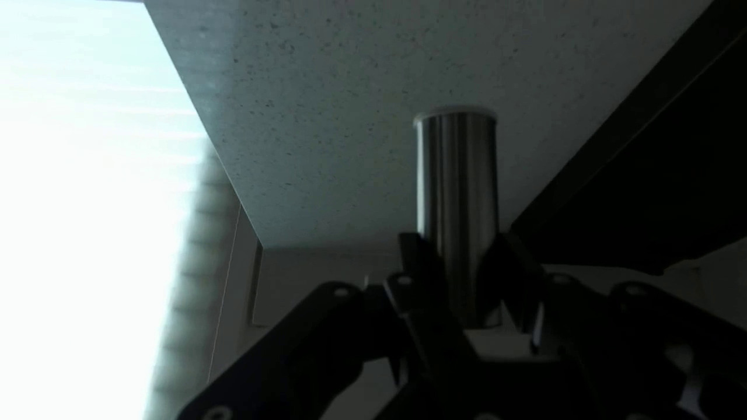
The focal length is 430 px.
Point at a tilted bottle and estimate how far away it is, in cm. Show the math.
Pixel: (457, 175)
Endpoints: (416, 218), (498, 217)
Size in pixels = sqrt((498 - 416)^2 + (218 - 217)^2) = 82 px
Physical size: about 3.0 cm
Depth = focal length * physical size / size in pixels = 430 * 3.0 / 82 = 15.7 cm
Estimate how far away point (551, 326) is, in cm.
10.8
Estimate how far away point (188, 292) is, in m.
0.65
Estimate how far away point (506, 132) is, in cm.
33.7
